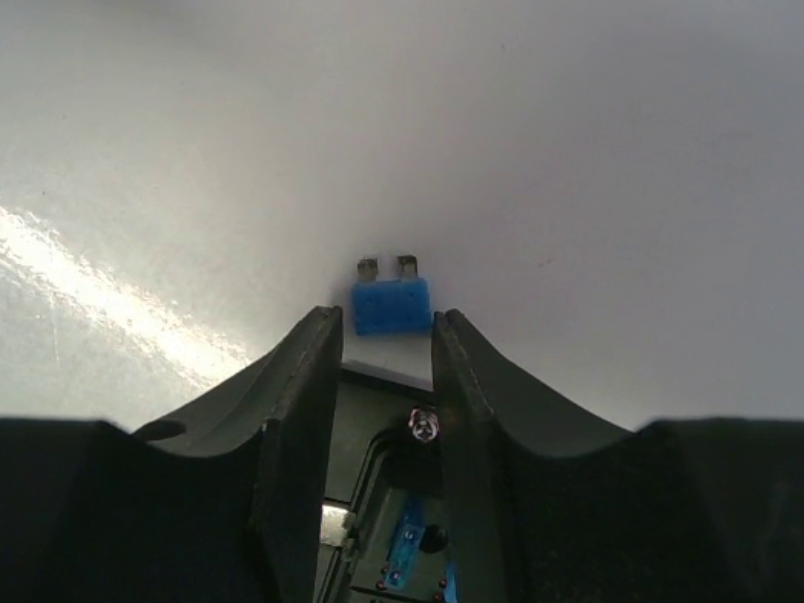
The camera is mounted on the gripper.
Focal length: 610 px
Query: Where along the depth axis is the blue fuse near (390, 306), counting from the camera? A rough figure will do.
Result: approx. 6 in
